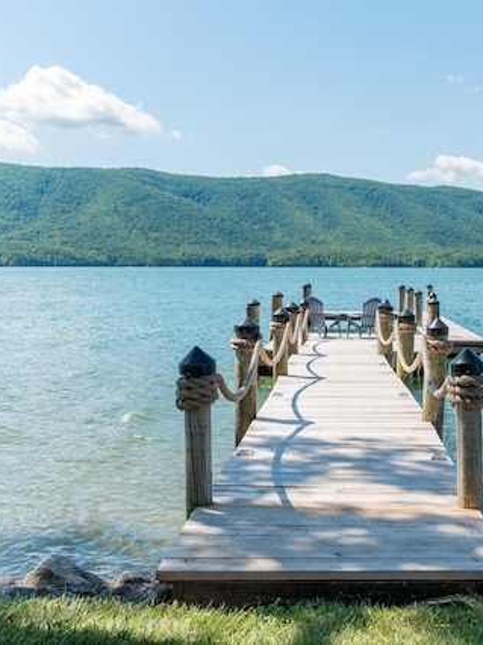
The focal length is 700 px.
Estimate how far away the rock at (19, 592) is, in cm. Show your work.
Opposite edges: (3, 592), (39, 593)
Actual size ≈ 27.5 cm
Size in pixels = √((39 − 3)² + (593 − 592)²) = 36 px
Distance from the camera = focal length × actual size / size in pixels = 700 × 27.5 / 36 = 534.7 cm
